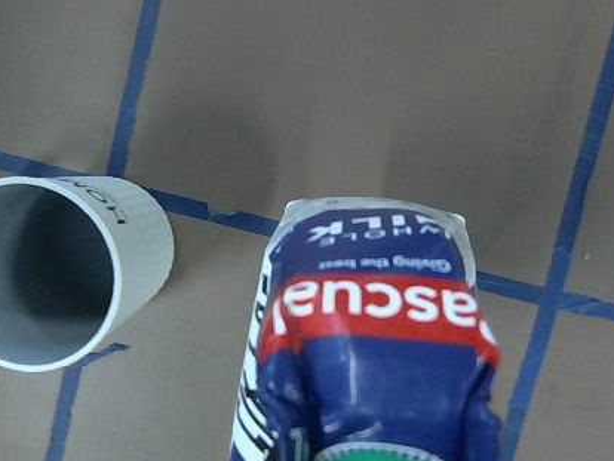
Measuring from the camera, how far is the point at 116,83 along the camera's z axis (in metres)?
0.373

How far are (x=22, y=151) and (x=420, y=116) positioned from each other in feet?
0.718

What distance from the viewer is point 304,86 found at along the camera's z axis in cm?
36.5

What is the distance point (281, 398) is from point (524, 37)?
0.288 meters

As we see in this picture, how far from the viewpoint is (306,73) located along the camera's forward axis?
364mm

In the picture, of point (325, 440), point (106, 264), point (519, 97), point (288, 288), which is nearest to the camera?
point (325, 440)

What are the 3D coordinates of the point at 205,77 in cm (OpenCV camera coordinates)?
(-5.5, -8.2, 36.9)

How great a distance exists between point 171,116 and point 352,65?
0.101 metres

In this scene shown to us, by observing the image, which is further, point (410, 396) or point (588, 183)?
point (588, 183)

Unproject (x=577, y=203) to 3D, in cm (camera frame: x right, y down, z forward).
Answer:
(14.1, -1.4, 36.0)

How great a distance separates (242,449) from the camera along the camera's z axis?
5.61 inches

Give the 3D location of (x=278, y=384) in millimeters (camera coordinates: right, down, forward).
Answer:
(-5, 28, 125)

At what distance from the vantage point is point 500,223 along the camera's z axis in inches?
14.34

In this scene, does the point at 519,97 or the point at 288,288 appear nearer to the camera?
the point at 288,288

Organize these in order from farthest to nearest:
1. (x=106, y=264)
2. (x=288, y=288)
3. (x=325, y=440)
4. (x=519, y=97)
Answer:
(x=106, y=264), (x=519, y=97), (x=288, y=288), (x=325, y=440)

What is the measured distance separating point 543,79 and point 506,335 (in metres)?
0.136

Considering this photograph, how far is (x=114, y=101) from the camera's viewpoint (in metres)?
0.374

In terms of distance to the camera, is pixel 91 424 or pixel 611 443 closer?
pixel 611 443

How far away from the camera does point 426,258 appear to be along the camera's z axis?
146 mm

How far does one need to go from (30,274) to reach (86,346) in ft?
0.306

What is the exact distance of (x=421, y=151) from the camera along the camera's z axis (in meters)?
0.363

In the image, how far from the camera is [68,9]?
14.60 inches

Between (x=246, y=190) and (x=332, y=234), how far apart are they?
218 mm
